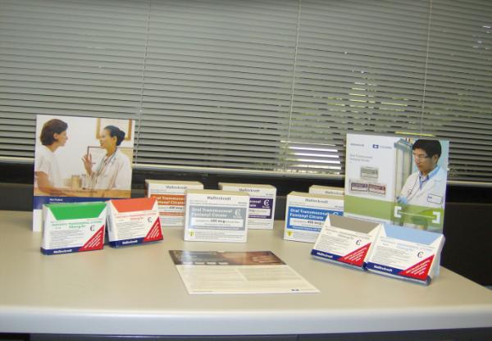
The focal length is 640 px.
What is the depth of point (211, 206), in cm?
123.4
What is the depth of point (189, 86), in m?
1.62
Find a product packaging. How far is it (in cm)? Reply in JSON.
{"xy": [406, 253], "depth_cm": 109.1}
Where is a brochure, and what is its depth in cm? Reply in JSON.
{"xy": [238, 273], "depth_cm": 105.3}
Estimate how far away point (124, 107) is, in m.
1.60
